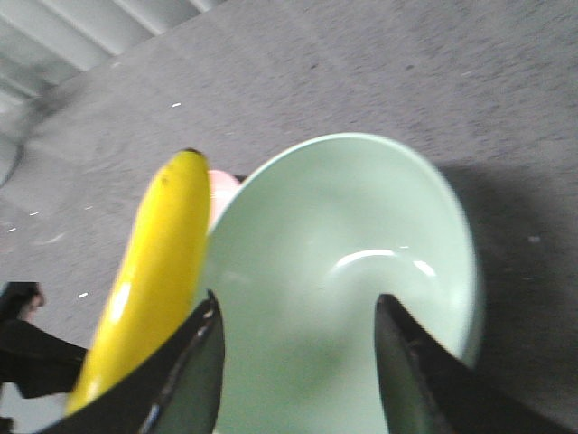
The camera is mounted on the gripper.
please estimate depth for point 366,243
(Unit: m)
0.334 m
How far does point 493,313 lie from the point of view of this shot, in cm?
27.1 cm
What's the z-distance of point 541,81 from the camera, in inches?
12.6 in
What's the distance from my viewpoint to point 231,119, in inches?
22.2 in
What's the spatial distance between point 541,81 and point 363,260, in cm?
18.1 cm
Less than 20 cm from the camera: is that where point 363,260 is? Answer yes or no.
no
